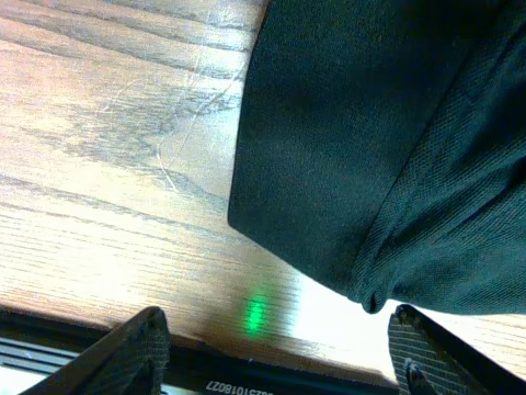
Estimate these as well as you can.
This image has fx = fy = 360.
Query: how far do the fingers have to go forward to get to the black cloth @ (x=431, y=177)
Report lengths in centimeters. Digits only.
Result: 3.7
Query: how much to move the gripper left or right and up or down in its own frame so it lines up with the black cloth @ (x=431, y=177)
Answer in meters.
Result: 0.051 to the right; 0.027 up
